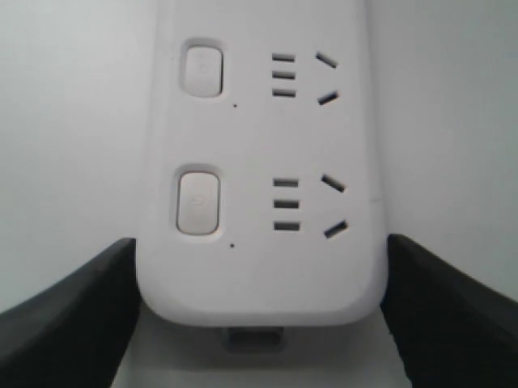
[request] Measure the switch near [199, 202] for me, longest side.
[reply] 1.7 centimetres.
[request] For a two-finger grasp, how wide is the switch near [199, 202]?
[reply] 1.1 centimetres.
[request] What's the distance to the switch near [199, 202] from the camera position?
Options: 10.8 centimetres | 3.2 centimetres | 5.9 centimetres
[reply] 10.8 centimetres
